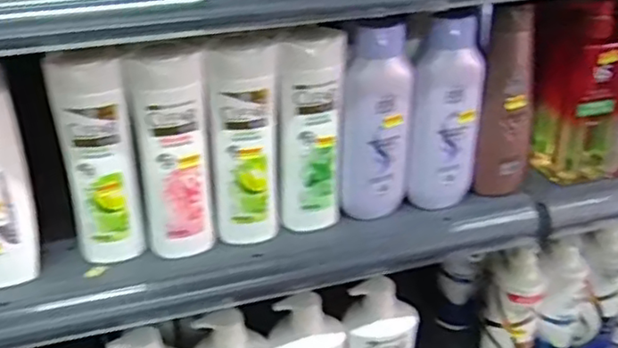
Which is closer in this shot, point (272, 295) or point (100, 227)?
point (100, 227)

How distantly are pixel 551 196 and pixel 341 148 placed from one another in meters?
0.299

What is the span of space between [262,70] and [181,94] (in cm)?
7.9

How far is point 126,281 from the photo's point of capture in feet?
2.154

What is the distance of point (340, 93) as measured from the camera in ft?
2.048

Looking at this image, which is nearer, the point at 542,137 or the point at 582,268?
the point at 542,137

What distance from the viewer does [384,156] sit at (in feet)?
2.249

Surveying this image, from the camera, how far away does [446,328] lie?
104.9 centimetres

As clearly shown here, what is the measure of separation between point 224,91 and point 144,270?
0.687 feet

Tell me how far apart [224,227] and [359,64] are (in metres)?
0.220

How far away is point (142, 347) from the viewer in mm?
709

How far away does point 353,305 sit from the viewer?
0.808 m

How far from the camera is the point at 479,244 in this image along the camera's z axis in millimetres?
754

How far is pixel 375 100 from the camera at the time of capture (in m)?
0.654

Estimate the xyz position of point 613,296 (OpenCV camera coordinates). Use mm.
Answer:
(441, 174, 960)

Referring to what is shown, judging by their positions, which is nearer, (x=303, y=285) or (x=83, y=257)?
(x=83, y=257)

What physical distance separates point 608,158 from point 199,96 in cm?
53.0

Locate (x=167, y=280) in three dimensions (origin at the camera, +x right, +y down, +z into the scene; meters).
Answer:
(-0.150, 0.111, 0.678)

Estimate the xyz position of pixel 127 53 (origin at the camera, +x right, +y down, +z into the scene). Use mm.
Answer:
(-159, -106, 542)

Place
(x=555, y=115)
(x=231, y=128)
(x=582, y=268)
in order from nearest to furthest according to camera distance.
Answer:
(x=231, y=128) → (x=555, y=115) → (x=582, y=268)

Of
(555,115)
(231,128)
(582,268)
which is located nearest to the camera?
(231,128)

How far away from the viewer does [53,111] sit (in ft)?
1.826
